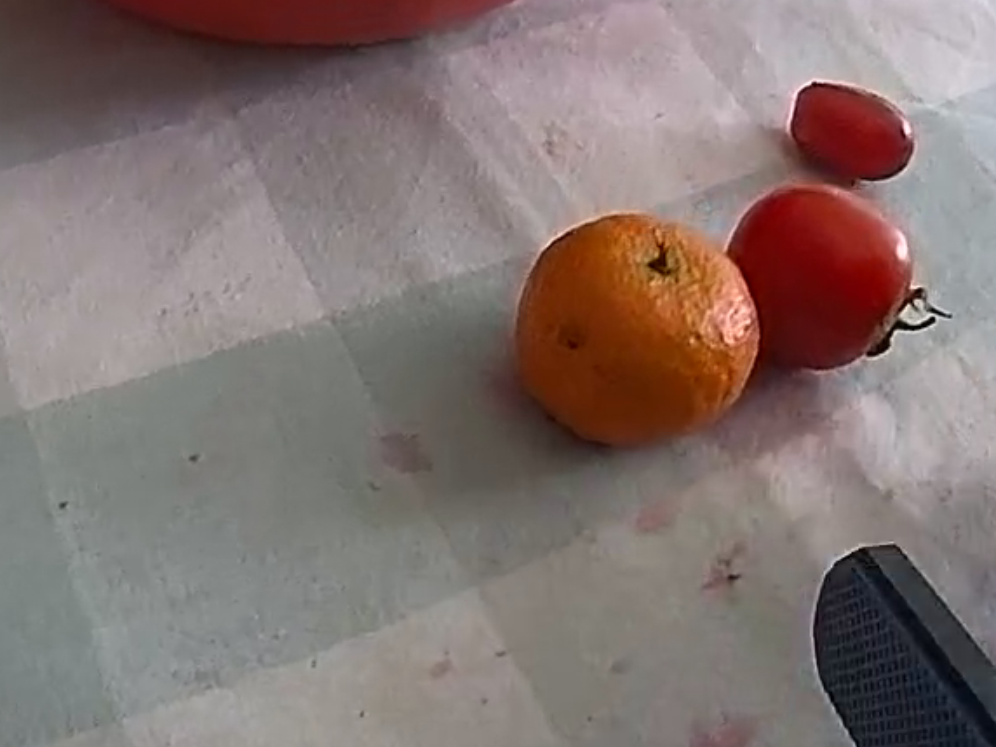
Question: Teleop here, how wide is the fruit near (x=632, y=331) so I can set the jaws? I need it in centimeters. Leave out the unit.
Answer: 3.8

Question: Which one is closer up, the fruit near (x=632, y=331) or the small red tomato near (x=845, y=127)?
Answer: fruit

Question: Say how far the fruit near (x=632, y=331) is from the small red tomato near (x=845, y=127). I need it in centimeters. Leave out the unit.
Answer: 9.2

